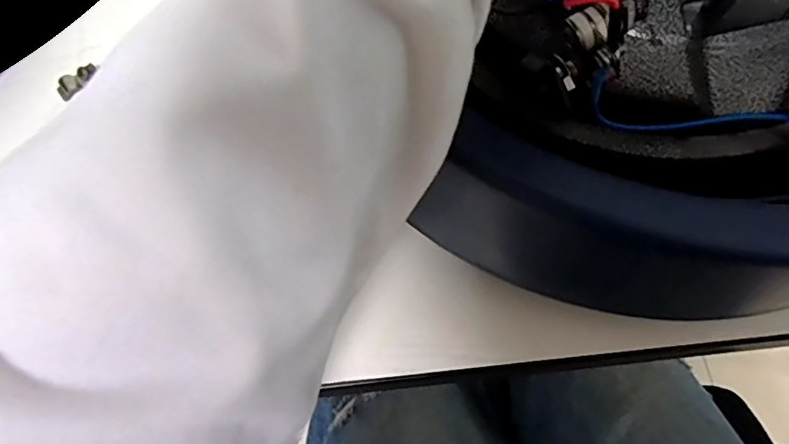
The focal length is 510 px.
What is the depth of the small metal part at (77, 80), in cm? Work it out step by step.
Endpoints: (60, 96), (94, 64)
True size ≈ 2.3 cm
Size in pixels = √((94 − 60)² + (96 − 64)²) = 47 px
Depth = focal length × true size / size in pixels = 510 × 2.3 / 47 = 25.0 cm
